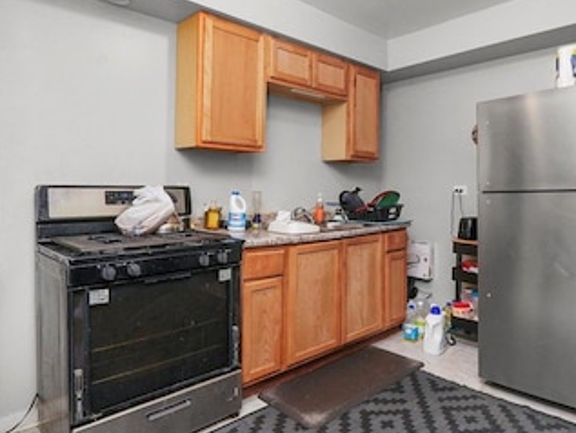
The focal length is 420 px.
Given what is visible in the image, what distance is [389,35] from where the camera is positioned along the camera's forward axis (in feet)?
12.3

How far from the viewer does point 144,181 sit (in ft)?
9.59

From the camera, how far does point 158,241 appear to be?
7.70ft

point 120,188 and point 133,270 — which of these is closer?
point 133,270

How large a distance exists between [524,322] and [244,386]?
169 centimetres

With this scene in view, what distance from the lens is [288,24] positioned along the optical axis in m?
3.10

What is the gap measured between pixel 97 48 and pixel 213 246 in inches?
56.1

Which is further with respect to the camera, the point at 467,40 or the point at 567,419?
the point at 467,40

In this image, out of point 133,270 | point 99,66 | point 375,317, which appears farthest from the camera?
point 375,317

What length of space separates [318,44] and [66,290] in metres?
2.43

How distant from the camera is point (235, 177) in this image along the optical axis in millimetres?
3327

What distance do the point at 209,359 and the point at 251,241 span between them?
66 cm

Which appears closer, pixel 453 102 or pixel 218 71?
pixel 218 71

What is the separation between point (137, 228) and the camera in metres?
2.53

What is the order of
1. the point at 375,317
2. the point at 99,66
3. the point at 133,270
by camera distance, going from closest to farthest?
the point at 133,270, the point at 99,66, the point at 375,317

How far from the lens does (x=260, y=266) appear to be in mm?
2620

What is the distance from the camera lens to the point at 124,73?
2797 mm

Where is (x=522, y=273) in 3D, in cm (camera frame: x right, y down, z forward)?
(140, 34, 234)

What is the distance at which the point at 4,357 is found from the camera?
2534 millimetres

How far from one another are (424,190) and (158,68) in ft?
8.08

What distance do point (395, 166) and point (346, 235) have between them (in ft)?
4.78

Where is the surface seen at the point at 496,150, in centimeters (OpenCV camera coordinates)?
(130, -41, 241)

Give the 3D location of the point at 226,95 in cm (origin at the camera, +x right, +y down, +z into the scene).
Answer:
(-38, -82, 289)
